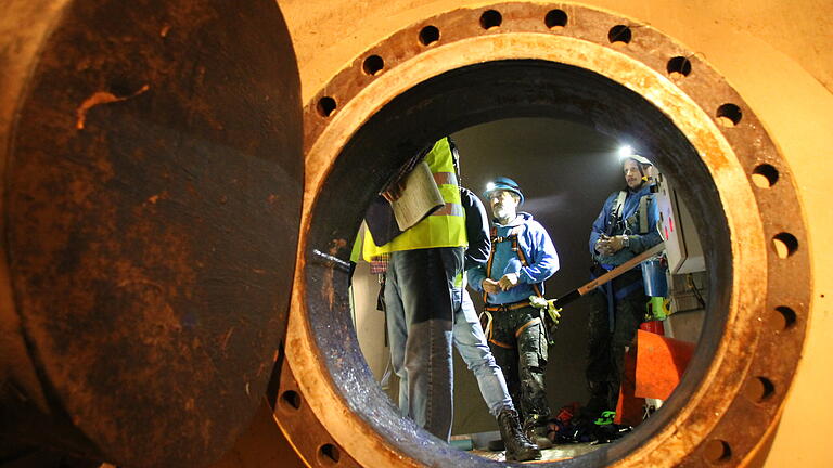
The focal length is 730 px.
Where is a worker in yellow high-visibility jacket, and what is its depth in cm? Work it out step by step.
Pixel: (425, 298)
Edge pixels: (419, 424), (436, 142)
Size in the image = √((436 - 419)² + (424 - 142)²) = 283 px
Real size ≈ 129.1 cm
Depth = focal length · real size / size in the image = 730 · 129.1 / 283 = 333.0 cm
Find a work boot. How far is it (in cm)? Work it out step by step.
Pixel: (515, 438)
Edge pixels: (501, 412), (527, 459)
Size in the image = √((527 - 501)² + (459 - 412)²) = 54 px
Real size ≈ 28.8 cm
Depth = focal length · real size / size in the image = 730 · 28.8 / 54 = 389.3 cm
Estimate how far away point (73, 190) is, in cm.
153.8
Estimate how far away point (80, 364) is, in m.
1.540
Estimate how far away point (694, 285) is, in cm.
437.6
